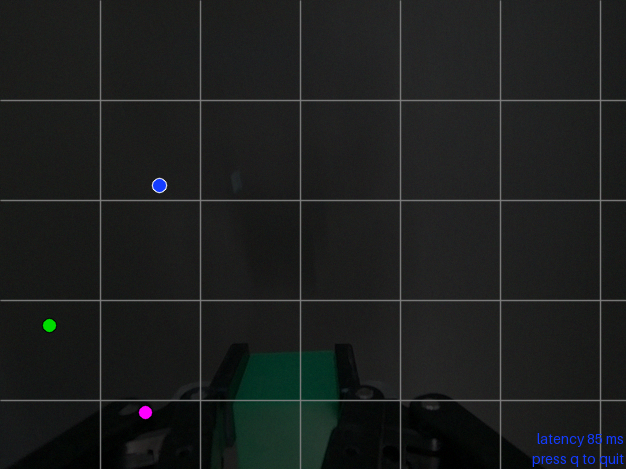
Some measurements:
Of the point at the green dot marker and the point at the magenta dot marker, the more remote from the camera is the point at the green dot marker.
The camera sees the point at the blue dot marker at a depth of 21cm.
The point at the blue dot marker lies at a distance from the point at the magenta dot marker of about 14cm.
